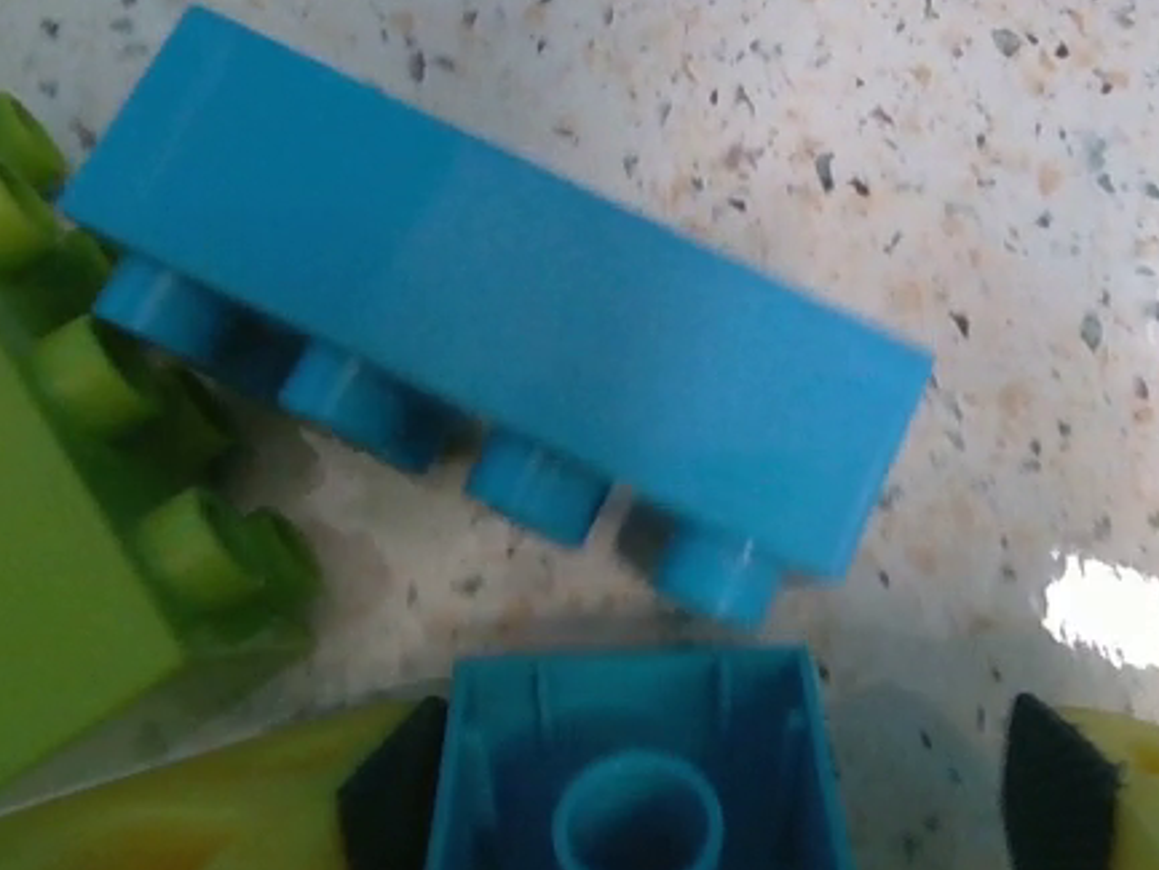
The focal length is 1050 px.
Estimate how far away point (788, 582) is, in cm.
10.4
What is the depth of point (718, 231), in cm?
11.2
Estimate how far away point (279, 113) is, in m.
0.078
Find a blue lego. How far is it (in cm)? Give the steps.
Position in the image: (351, 258)
Opposite edges: (103, 142), (869, 508)
Apparent span = sqrt((869 - 103)**2 + (508 - 142)**2) = 849 px
Real span ~ 6.2 cm
Distance from the camera = focal length * real span / apparent span = 1050 * 6.2 / 849 = 7.7 cm
